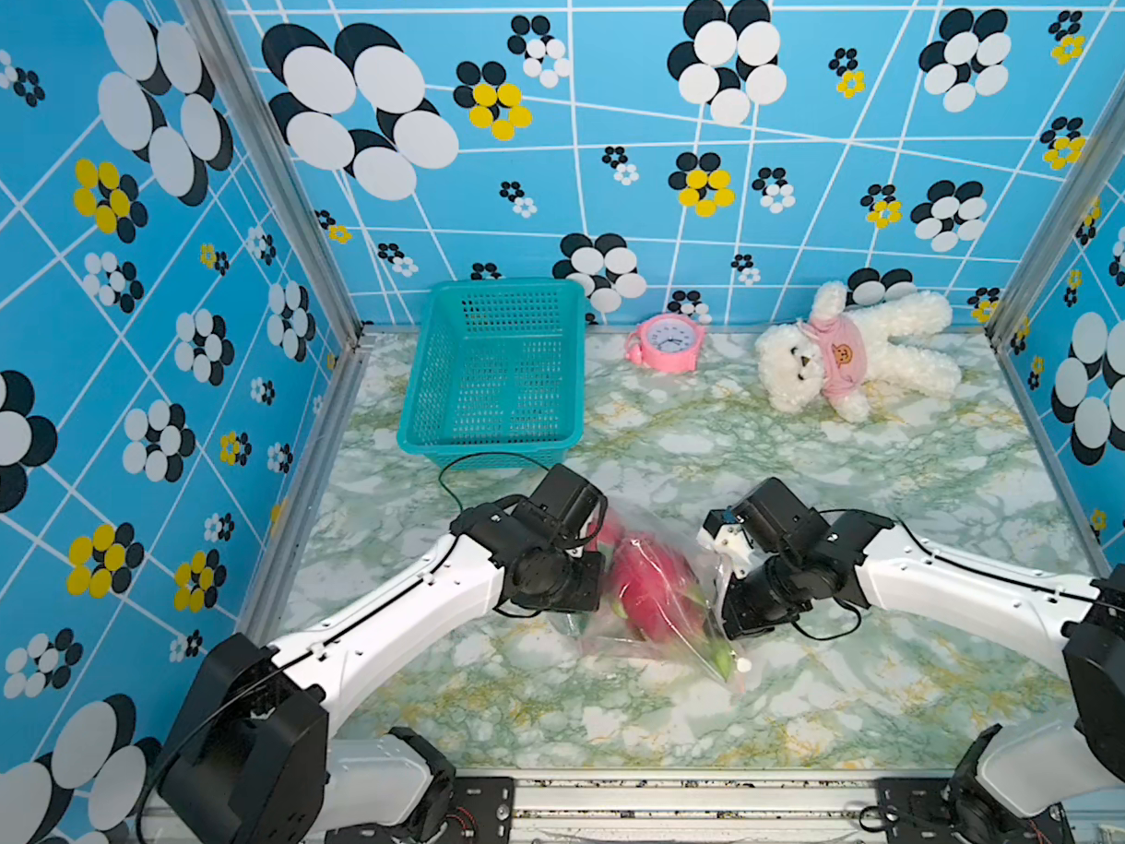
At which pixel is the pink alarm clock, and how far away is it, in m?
(666, 342), 1.178 m
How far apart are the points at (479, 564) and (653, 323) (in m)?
0.707
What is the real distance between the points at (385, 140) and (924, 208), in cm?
83.2
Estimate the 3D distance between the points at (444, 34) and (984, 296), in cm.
97.2
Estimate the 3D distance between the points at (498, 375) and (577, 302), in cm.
18.6
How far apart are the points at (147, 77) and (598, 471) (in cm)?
73.9
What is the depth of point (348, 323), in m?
1.227
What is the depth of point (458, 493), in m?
1.022
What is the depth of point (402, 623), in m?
0.495
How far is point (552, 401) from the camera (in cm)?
112.5
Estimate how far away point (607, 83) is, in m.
0.933
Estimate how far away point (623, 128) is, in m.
0.969
